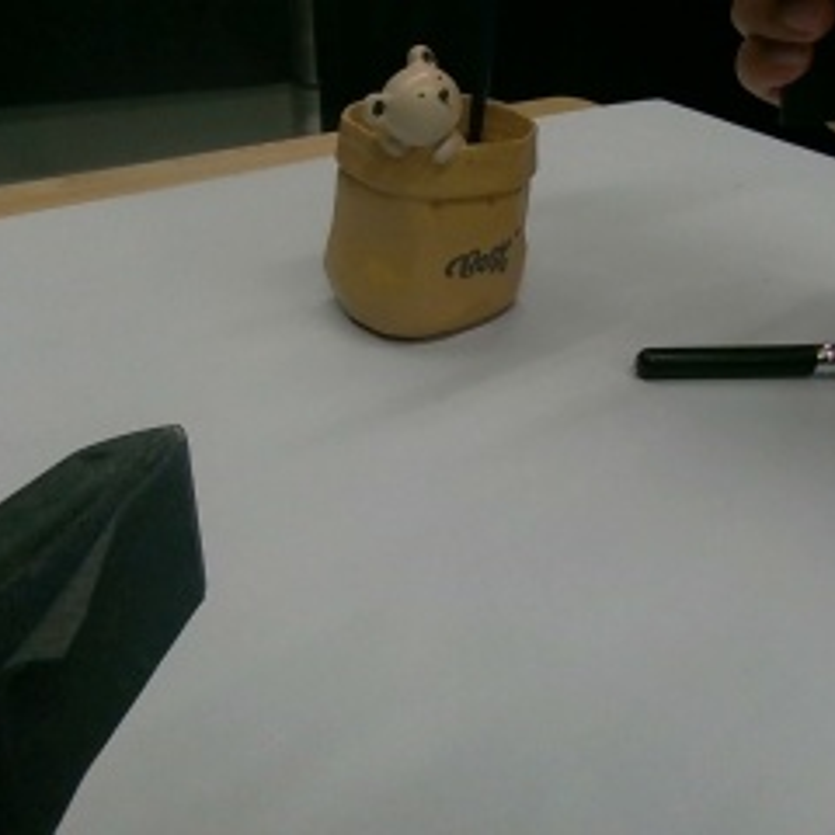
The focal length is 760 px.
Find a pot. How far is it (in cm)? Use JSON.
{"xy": [426, 234], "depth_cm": 27.8}
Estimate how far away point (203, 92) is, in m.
1.627
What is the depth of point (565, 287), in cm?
35.6
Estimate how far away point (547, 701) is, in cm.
18.1
